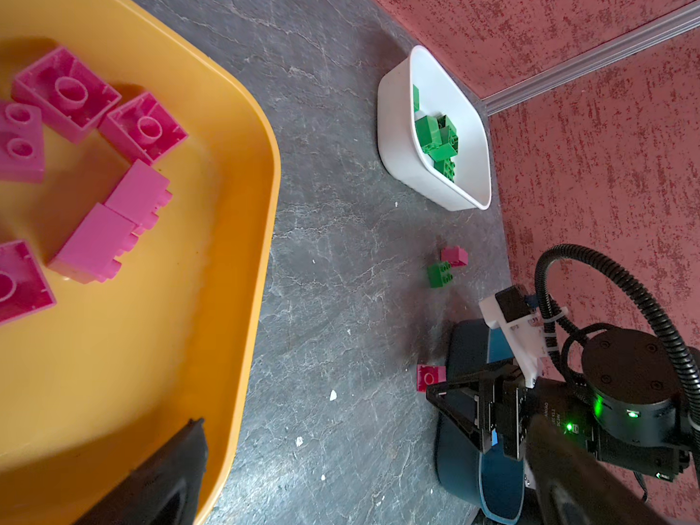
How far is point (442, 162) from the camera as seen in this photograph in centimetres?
51.6

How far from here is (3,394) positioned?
0.546 ft

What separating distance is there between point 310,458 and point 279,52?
35.8 cm

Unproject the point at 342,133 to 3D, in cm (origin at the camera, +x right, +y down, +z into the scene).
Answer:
(-0.7, -14.0, 37.6)

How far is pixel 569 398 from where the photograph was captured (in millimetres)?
283

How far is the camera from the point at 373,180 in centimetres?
40.9

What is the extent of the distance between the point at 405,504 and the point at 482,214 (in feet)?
1.686

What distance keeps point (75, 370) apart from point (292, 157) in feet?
0.721

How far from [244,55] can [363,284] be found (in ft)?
0.781

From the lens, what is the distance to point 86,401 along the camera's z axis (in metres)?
0.188

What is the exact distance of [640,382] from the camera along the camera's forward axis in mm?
208

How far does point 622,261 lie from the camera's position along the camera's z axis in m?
0.673

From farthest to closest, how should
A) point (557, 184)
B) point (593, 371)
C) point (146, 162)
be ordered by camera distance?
point (557, 184)
point (593, 371)
point (146, 162)

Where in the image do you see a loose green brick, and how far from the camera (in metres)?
(439, 274), 0.472 metres

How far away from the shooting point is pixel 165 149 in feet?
0.695

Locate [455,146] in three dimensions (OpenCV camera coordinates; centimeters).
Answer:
(16.9, -17.4, 50.5)

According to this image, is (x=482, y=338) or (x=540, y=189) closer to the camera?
(x=482, y=338)

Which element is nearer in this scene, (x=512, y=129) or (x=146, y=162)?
(x=146, y=162)
